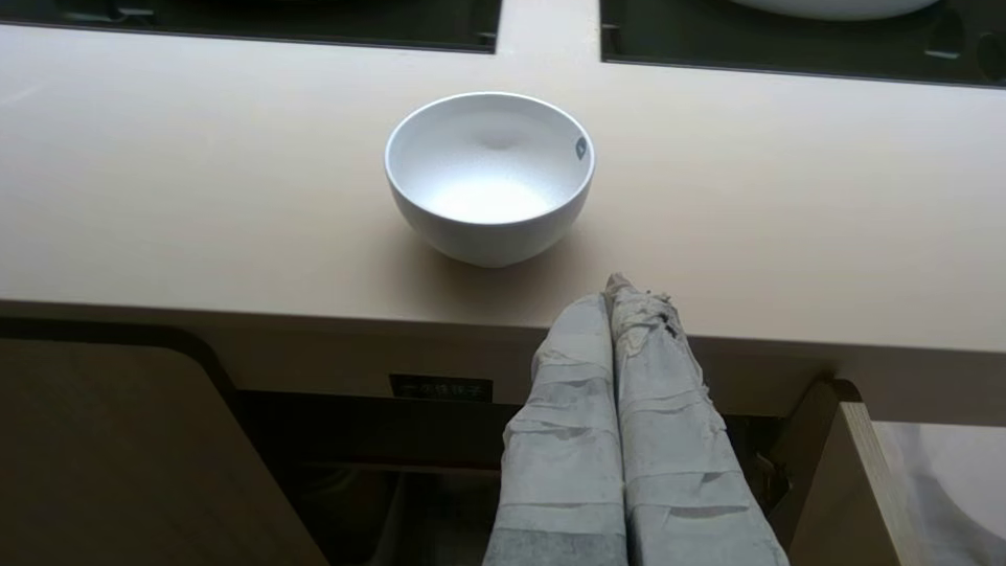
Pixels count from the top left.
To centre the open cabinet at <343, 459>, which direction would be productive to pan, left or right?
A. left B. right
A
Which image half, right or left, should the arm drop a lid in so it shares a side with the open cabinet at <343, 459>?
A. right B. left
B
